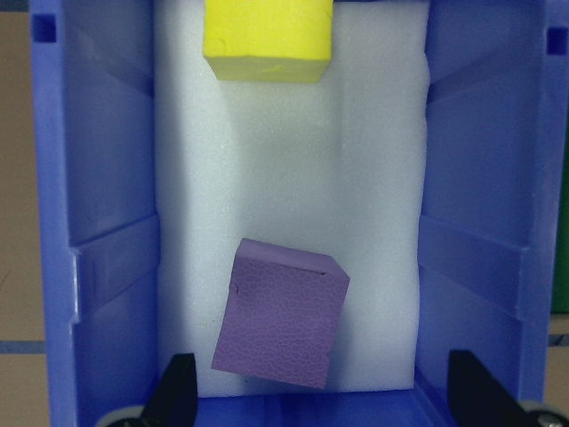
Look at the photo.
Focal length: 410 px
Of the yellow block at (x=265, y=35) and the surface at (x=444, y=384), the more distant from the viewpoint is the surface at (x=444, y=384).
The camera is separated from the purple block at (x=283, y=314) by 21 cm.
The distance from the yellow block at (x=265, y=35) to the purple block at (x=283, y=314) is 14 cm.
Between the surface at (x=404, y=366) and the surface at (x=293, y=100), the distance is 19 cm.
